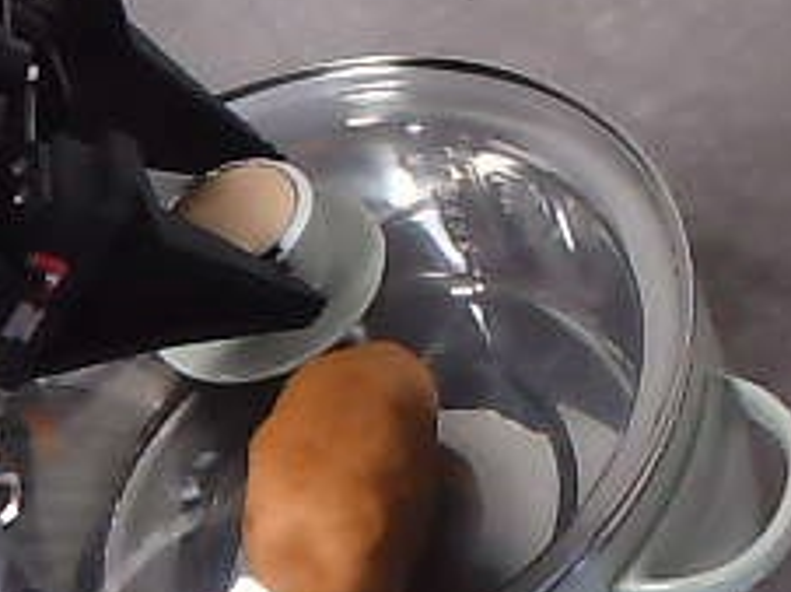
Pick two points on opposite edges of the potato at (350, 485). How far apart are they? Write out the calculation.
Real size ≈ 6.0 cm
Opposite edges: (246, 485), (442, 485)
Size in pixels = 442 - 246 = 196 px
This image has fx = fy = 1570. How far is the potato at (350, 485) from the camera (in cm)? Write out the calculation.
Depth = focal length · real size / size in pixels = 1570 · 6.0 / 196 = 48.1 cm
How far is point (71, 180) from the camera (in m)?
0.38
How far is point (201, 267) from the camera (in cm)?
40.4
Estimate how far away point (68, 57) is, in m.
0.42
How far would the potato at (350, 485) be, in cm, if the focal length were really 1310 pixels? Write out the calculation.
Depth = focal length · real size / size in pixels = 1310 · 6.0 / 196 = 40.1 cm
